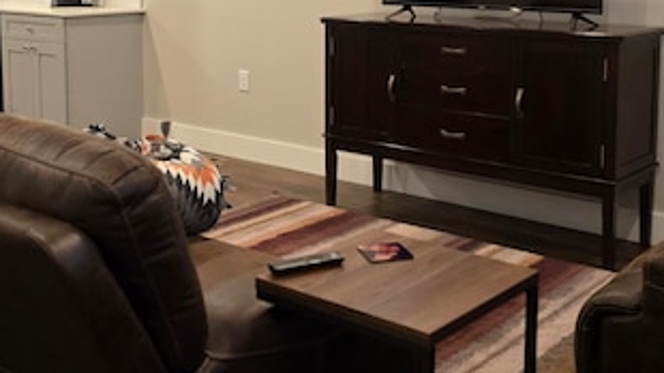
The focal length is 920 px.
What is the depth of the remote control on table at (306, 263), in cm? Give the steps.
Opposite edges: (268, 269), (345, 257)
Real size ≈ 15.8 cm
Size in pixels = √((345 - 268)² + (269 - 257)²) = 78 px
Depth = focal length × real size / size in pixels = 920 × 15.8 / 78 = 186.4 cm
